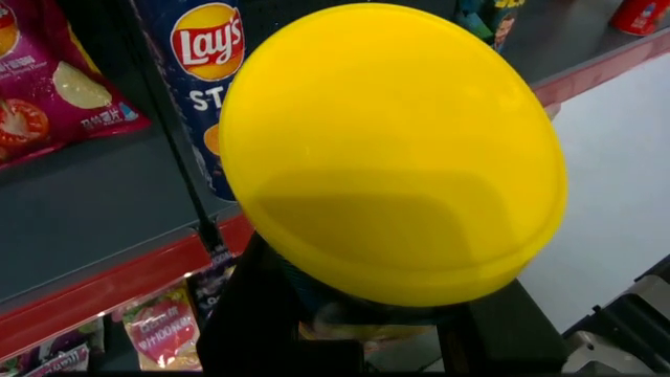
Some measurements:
Need to know if point x=62, y=201 is further from the camera than point x=595, y=272. no
Taking depth into account, what's the distance between point x=652, y=29 and point x=87, y=138? around 33.0 inches
Can you tell if point x=87, y=138 is closer to the camera than point x=652, y=29? yes
Compute the depth of point x=621, y=27 in camera coordinates. around 22.5 inches
Let me know the depth of point x=544, y=292. around 50.5 inches
If you stretched a string from point x=62, y=201 straight to point x=621, y=27, how long would it be? around 32.9 inches
